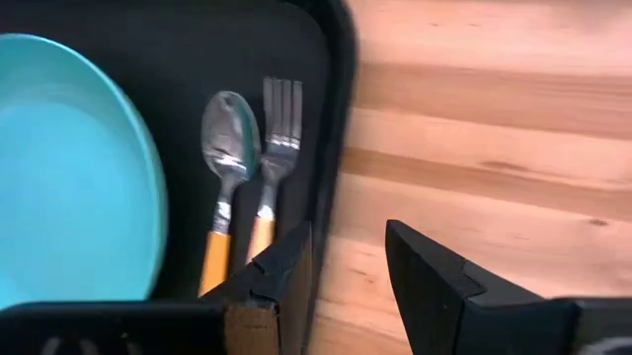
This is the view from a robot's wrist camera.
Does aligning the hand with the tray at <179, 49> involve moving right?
no
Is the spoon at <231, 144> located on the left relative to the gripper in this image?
yes
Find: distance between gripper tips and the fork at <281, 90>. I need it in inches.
5.6 inches
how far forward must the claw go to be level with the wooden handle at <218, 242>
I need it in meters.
0.104 meters
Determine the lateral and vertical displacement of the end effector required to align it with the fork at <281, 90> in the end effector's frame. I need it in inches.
1.5 inches left; 1.4 inches up
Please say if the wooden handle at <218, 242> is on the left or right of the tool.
left
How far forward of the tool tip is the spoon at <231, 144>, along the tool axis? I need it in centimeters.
12.1 centimeters
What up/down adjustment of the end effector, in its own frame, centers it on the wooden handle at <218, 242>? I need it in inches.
2.7 inches down
